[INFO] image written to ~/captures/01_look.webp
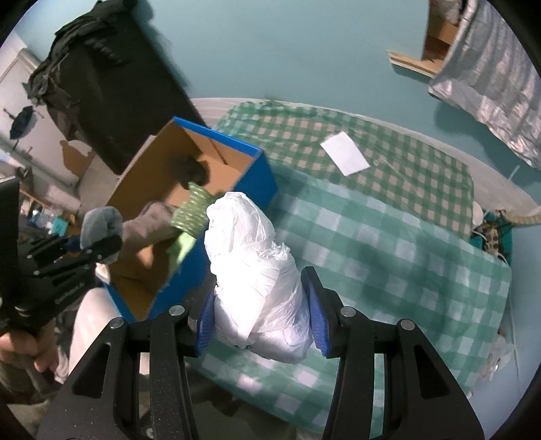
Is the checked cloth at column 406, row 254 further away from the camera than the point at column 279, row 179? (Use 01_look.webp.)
No
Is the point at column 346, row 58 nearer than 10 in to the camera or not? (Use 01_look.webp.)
No
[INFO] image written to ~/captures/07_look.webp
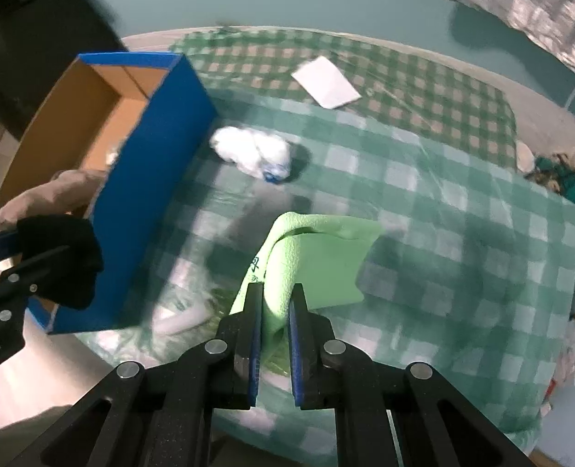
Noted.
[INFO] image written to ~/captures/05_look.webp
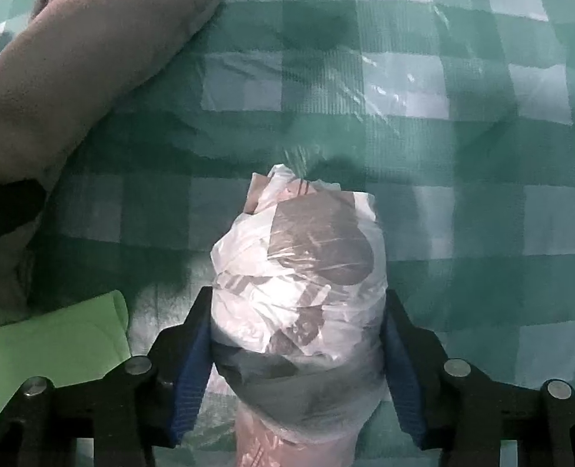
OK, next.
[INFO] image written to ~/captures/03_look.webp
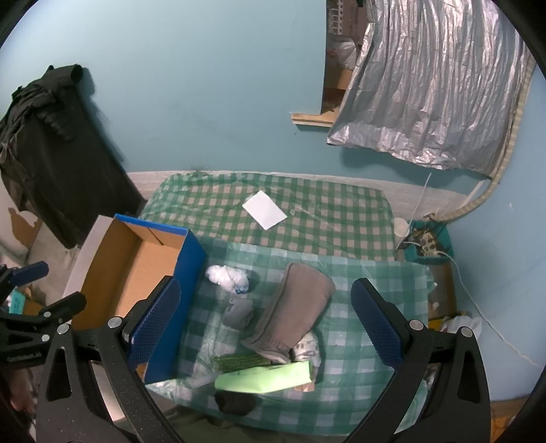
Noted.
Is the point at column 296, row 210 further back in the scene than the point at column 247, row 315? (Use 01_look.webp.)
Yes
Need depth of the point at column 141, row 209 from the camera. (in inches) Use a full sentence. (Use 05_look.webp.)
The distance between the lens and the point at column 141, row 209 is 6.0 in.
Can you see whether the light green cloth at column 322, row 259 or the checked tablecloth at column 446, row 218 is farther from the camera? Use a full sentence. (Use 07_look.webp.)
Looking at the light green cloth at column 322, row 259 and the checked tablecloth at column 446, row 218, the one further back is the checked tablecloth.
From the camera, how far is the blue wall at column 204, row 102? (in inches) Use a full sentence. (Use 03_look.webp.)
The blue wall at column 204, row 102 is at a depth of 27.4 in.
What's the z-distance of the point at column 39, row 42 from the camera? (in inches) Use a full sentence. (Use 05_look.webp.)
Relative to the camera, the point at column 39, row 42 sits at a depth of 4.3 in.
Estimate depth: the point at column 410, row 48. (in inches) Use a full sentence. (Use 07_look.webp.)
The camera sees the point at column 410, row 48 at a depth of 25.8 in.
